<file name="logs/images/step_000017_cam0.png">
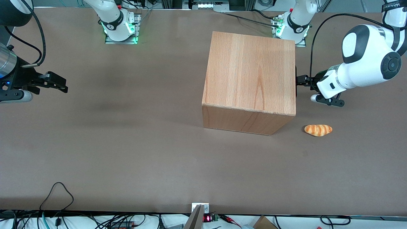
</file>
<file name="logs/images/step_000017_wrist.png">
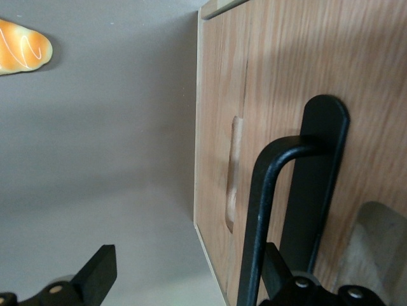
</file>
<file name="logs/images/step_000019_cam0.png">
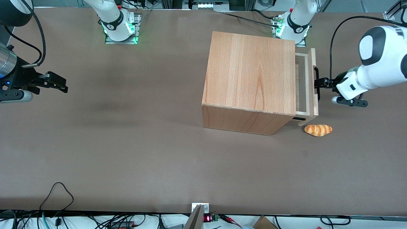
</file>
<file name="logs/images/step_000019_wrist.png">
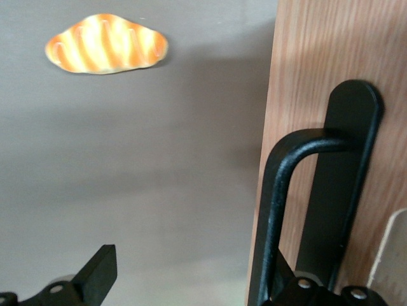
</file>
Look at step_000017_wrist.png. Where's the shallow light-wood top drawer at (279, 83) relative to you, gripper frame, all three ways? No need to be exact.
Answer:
Relative to the gripper's fingertips, the shallow light-wood top drawer at (279, 83) is positioned 0.06 m to the right, 0.10 m up and 0.01 m forward.
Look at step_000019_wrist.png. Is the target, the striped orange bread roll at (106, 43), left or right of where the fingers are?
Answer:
With the gripper as reference, the striped orange bread roll at (106, 43) sits to the left.
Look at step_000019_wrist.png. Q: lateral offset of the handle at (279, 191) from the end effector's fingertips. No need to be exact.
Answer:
With respect to the gripper tips, the lateral displacement of the handle at (279, 191) is 0.05 m to the right.
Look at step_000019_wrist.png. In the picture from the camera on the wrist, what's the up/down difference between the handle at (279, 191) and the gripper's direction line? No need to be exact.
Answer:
According to the wrist camera, the handle at (279, 191) sits relative to the claw's center line at 0.05 m up.
